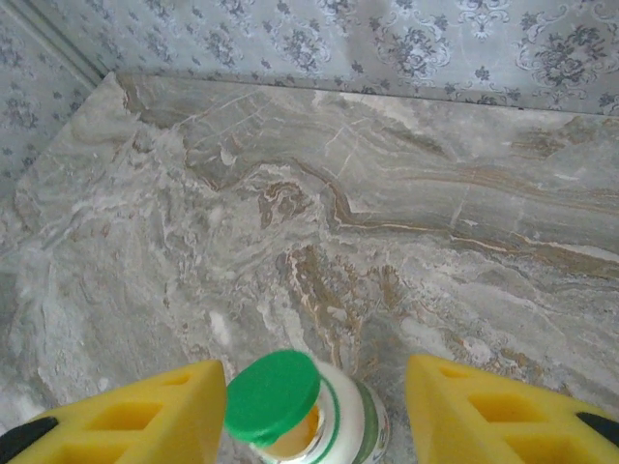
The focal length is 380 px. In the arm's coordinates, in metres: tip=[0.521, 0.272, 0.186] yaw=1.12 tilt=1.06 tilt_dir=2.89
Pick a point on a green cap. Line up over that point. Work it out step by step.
Green cap: at (273, 397)
Spot straight below the gripper: (407, 433)
Gap right in the image ≈ -0.031 m
Gap up in the image ≈ 0.003 m
Image right, in the arm's axes = (cos(yaw), sin(yaw)) = (cos(1.12), sin(1.12)) = (0.436, 0.900)
Image up, in the arm's axes = (-sin(yaw), cos(yaw)) = (-0.900, 0.436)
Move = gap right × image right + gap up × image up = -0.031 × (0.436, 0.900) + 0.003 × (-0.900, 0.436) = (-0.016, -0.027) m
New position = tip + move = (0.521, 0.272) + (-0.016, -0.027) = (0.505, 0.245) m
Length of the move = √((-0.016)² + (-0.027)²) = 0.031 m
Lined up to begin with (within 0.02 m)? 0.031 ≥ 0.02, so no
